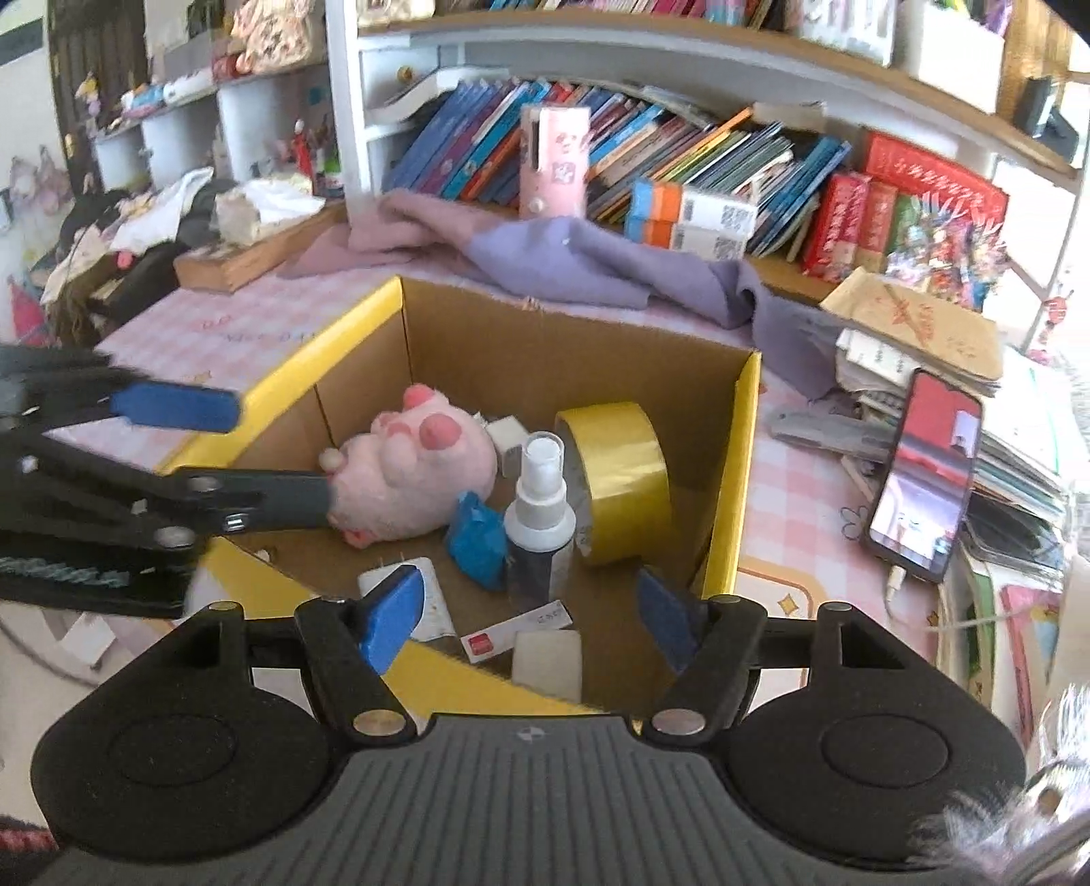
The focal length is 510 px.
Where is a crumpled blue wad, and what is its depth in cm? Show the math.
Location: (478, 543)
Opposite edges: (474, 581), (480, 499)
Apparent size = √((480 - 474)² + (581 - 499)²) = 82 px
True size ≈ 4.6 cm
Depth = focal length × true size / apparent size = 510 × 4.6 / 82 = 28.6 cm
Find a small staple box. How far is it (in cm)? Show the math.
Location: (515, 630)
Opposite edges: (465, 652), (568, 612)
Apparent size = √((568 - 465)² + (652 - 612)²) = 110 px
True size ≈ 5.5 cm
Depth = focal length × true size / apparent size = 510 × 5.5 / 110 = 25.5 cm
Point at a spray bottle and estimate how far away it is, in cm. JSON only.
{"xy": [537, 518], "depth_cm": 21.8}
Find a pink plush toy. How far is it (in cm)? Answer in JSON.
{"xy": [410, 469], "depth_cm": 27.0}
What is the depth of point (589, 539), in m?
0.266
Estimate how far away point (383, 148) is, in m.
0.659
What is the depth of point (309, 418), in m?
0.281
